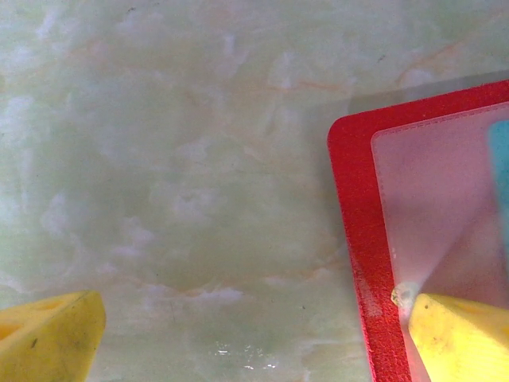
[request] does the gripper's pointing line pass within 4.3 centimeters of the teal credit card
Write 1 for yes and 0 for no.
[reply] 0
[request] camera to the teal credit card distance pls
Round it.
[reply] The range from the camera to the teal credit card is 9 centimeters.
